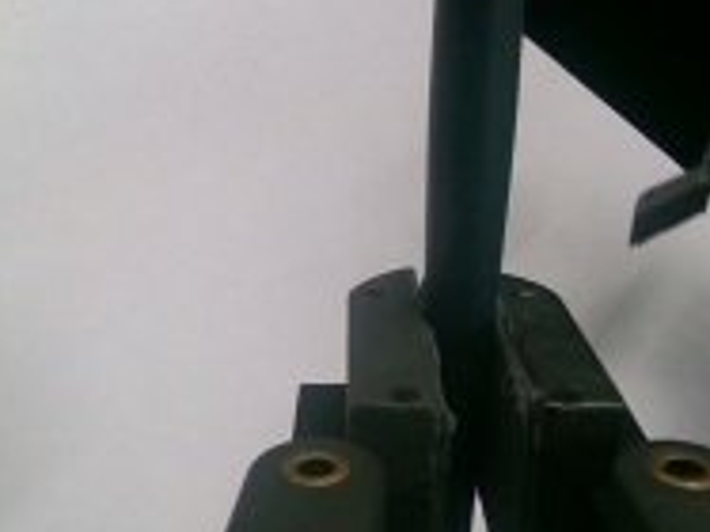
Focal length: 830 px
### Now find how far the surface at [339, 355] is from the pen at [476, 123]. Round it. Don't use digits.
twenty-three centimetres

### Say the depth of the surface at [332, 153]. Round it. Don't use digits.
thirty-nine centimetres

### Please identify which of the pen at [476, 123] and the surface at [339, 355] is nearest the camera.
the pen at [476, 123]

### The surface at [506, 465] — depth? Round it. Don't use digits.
eight centimetres

